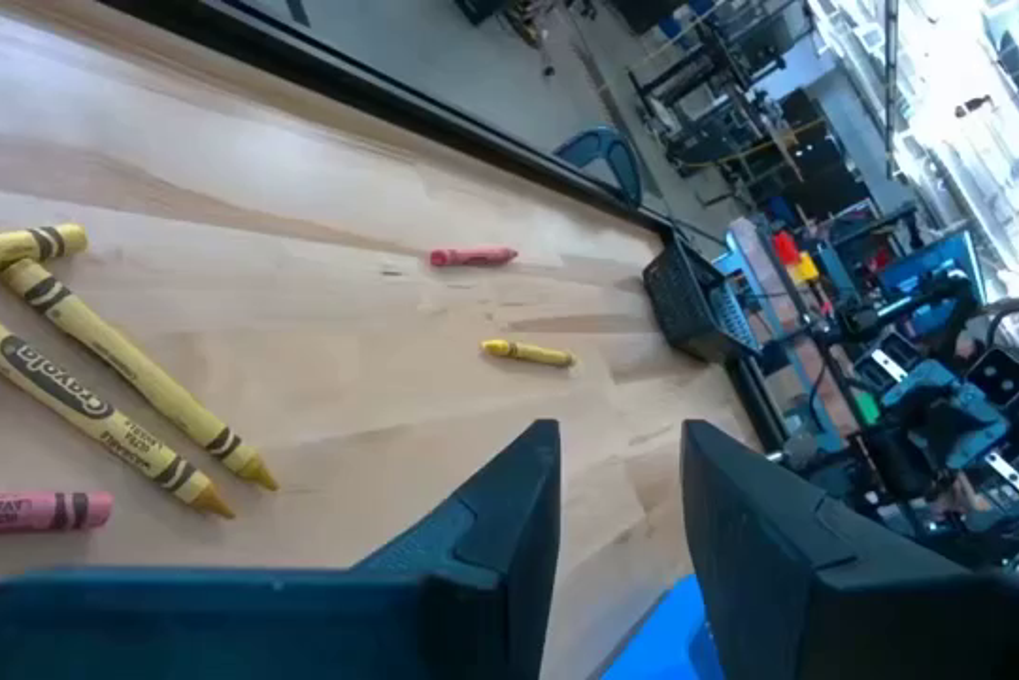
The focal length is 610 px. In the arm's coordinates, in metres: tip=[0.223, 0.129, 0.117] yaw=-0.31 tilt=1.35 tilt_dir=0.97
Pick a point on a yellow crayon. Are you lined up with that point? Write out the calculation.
Yellow crayon: pixel (29, 280)
Where the gripper would land if lowered vertically: (212, 654)
Offset right in the picture ≈ -0.093 m
Offset up in the picture ≈ 0.066 m
Picture right, in the arm's axes = (cos(yaw), sin(yaw)) = (cos(-0.31), sin(-0.31)) = (0.952, -0.305)
Picture up, in the arm's axes = (-sin(yaw), cos(yaw)) = (0.305, 0.952)
Move = offset right × picture right + offset up × picture up = -0.093 × (0.952, -0.305) + 0.066 × (0.305, 0.952) = (-0.068, 0.091) m
Goal = tip + move = (0.223, 0.129) + (-0.068, 0.091) = (0.155, 0.220) m
Length of the move = √((-0.068)² + 0.091²) = 0.114 m
Lined up (within 0.02 m)? 0.114 ≥ 0.02, so no
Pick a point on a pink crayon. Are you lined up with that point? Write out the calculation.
Pink crayon: pixel (42, 510)
Where the gripper would land if lowered vertically: (212, 654)
Offset right in the picture ≈ -0.056 m
Offset up in the picture ≈ 0.013 m
Picture right, in the arm's axes = (cos(yaw), sin(yaw)) = (cos(-0.31), sin(-0.31)) = (0.952, -0.305)
Picture up, in the arm's axes = (-sin(yaw), cos(yaw)) = (0.305, 0.952)
Move = offset right × picture right + offset up × picture up = -0.056 × (0.952, -0.305) + 0.013 × (0.305, 0.952) = (-0.049, 0.029) m
Goal = tip + move = (0.223, 0.129) + (-0.049, 0.029) = (0.174, 0.158) m
Length of the move = √((-0.049)² + 0.029²) = 0.057 m
Lined up (within 0.02 m)? 0.057 ≥ 0.02, so no
